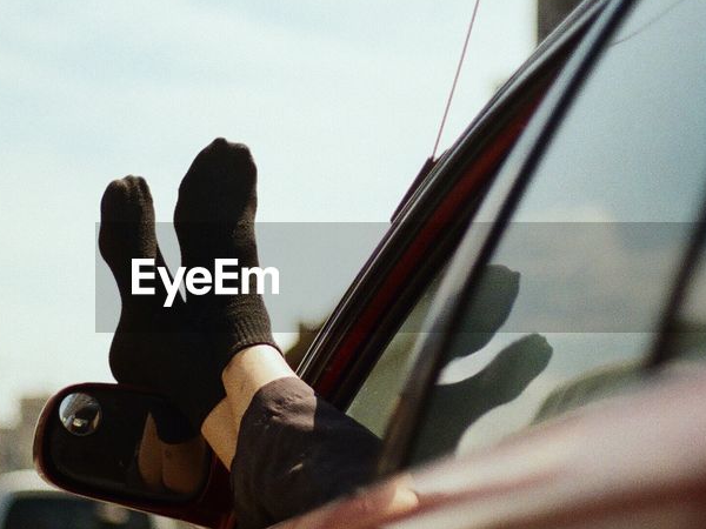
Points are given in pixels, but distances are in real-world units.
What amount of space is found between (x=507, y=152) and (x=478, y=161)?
0.19 metres

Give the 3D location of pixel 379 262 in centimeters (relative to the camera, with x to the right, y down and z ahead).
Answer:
(4, 0, 255)

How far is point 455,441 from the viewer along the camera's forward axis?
5.46ft

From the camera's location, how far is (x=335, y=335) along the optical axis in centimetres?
270

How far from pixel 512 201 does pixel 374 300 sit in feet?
2.52

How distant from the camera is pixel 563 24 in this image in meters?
1.98

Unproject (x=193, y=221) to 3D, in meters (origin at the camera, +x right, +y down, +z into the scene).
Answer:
(-0.19, -0.05, 2.24)

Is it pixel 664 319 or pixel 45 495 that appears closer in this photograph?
pixel 664 319

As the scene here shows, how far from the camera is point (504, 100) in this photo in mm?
2134

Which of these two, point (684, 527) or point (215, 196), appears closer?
point (684, 527)

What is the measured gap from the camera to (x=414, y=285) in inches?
95.4

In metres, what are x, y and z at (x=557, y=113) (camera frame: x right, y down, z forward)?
(0.20, -0.15, 1.80)

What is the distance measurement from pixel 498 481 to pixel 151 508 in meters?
1.65

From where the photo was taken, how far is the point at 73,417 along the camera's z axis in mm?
2748

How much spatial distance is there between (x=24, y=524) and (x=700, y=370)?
17.0 meters

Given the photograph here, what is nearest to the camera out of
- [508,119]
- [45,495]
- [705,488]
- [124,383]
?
[705,488]

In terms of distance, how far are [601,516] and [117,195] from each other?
5.21 ft

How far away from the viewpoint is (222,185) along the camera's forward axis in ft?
7.47

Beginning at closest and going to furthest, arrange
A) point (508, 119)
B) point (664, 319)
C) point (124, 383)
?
point (664, 319)
point (508, 119)
point (124, 383)

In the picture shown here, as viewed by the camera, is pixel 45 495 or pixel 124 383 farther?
pixel 45 495

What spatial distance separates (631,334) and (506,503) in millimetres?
180

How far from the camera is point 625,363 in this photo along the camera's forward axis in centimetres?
125

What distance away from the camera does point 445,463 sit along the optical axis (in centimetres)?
151
